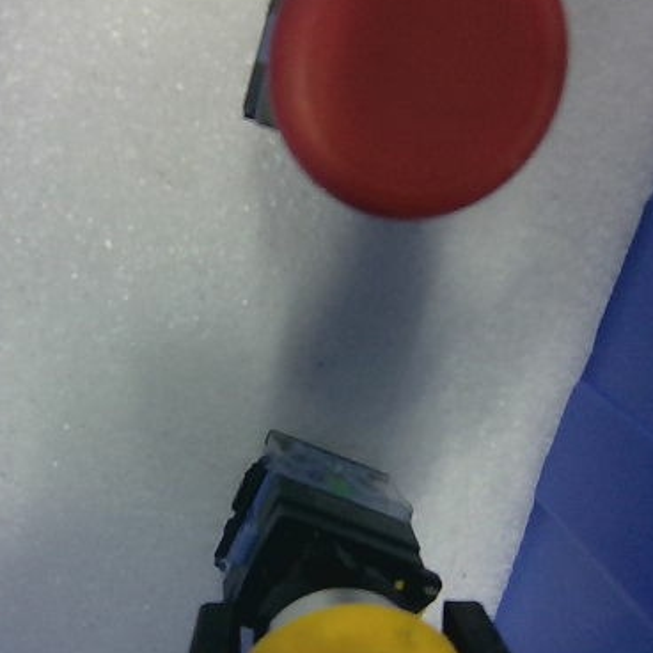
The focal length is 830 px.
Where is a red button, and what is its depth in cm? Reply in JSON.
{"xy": [417, 54], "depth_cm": 10.2}
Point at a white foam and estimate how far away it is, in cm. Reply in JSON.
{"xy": [118, 290], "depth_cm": 20.7}
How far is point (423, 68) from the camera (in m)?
0.10
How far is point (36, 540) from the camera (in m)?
0.22
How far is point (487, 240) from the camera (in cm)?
21.0
